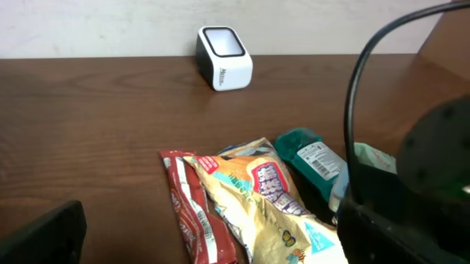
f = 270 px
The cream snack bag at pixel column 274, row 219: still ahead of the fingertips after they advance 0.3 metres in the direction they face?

No.

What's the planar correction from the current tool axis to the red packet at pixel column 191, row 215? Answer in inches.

Left 0.8 inches, down 5.6 inches.

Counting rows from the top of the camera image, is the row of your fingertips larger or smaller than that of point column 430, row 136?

Larger.

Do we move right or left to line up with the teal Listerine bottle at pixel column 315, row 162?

Right.

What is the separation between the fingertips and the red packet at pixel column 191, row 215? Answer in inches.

7.8 inches.

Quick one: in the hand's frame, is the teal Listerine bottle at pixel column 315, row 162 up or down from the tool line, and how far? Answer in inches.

Down 5.3 inches.

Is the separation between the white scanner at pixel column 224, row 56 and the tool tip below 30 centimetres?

No.

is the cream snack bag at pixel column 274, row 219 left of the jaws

No.

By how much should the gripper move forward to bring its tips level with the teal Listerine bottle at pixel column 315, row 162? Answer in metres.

0.228 metres.

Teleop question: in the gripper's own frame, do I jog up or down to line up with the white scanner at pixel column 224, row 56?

Down.

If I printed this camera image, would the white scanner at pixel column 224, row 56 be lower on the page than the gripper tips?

No.

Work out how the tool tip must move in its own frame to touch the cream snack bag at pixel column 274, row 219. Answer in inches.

Right 2.6 inches, down 5.3 inches, forward 5.0 inches.

